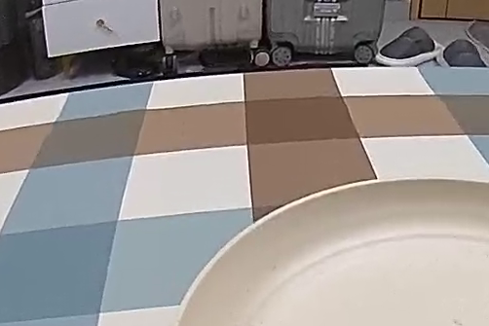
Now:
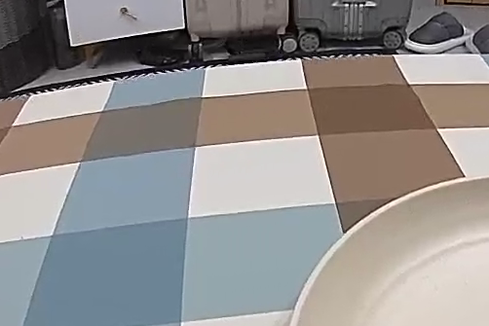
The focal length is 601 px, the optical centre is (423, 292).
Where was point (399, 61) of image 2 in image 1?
[336, 74]
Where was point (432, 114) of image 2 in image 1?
[358, 124]
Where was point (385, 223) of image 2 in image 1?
[282, 223]
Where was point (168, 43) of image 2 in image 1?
[142, 55]
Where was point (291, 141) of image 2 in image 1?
[222, 150]
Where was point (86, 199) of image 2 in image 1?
[31, 202]
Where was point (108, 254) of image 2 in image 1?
[44, 252]
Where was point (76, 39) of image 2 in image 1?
[53, 50]
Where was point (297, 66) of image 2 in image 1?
[239, 79]
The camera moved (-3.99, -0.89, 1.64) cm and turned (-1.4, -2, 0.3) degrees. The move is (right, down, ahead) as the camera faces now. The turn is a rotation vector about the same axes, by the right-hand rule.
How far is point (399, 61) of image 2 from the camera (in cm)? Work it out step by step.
Same point in image 1: (336, 74)
Lens distortion: too large to triangulate
Depth by eye ≈ 48.9 cm
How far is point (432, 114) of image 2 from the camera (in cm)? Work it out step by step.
Same point in image 1: (358, 124)
Lens distortion: too large to triangulate
Depth by eye ≈ 41.2 cm
